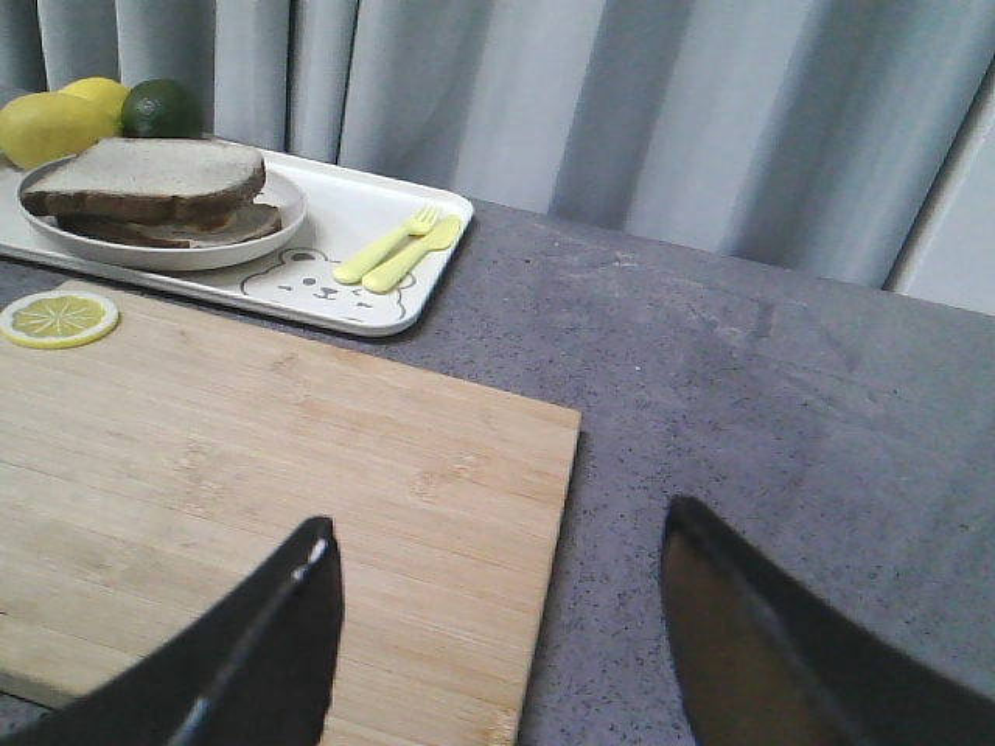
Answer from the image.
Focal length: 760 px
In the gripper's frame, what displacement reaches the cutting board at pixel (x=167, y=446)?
It's 159 mm to the left, 98 mm down and 227 mm forward.

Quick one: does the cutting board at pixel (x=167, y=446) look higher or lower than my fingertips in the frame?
The cutting board at pixel (x=167, y=446) is higher in the frame.

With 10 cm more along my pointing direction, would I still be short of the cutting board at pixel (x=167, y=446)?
yep

